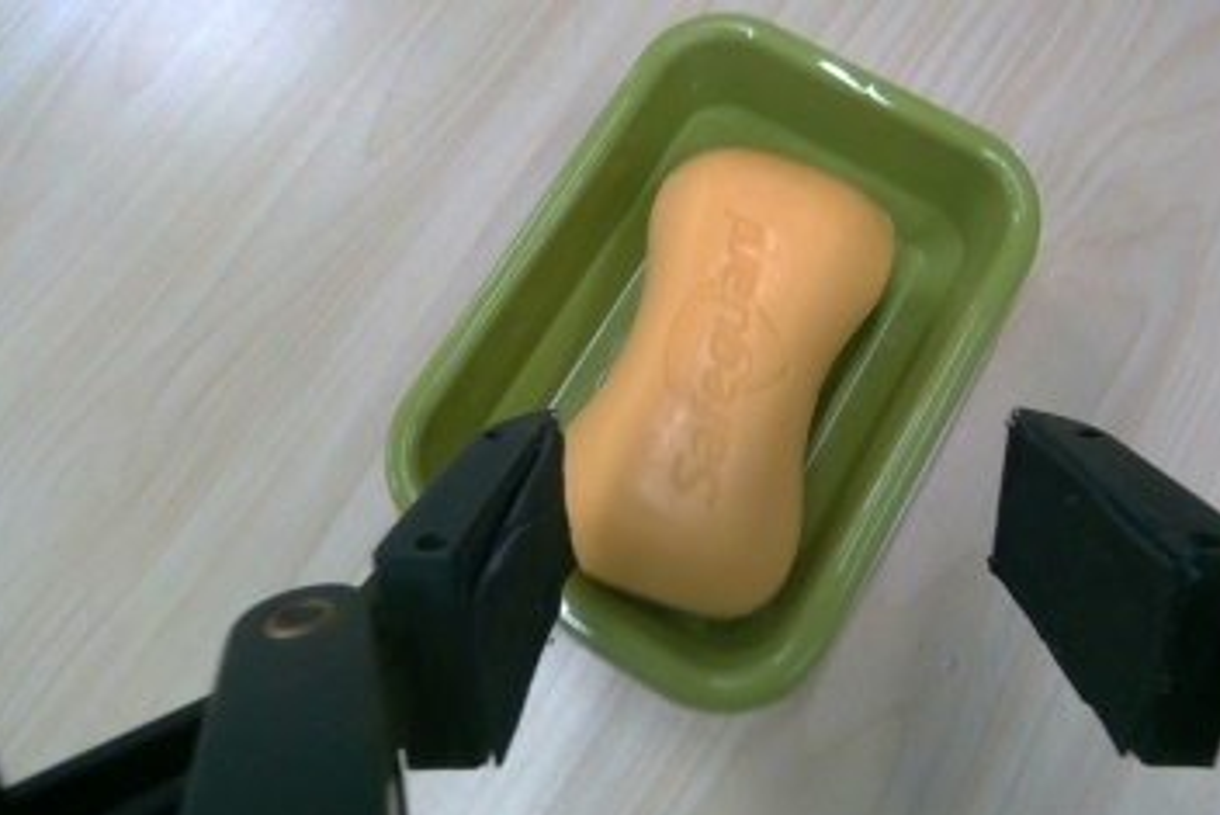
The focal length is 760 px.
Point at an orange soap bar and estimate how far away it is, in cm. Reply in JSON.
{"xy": [767, 234], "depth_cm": 14.5}
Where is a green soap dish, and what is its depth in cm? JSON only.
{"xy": [729, 84], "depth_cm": 17.5}
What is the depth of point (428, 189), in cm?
19.3
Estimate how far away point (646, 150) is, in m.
0.171
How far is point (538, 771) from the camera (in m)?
0.164
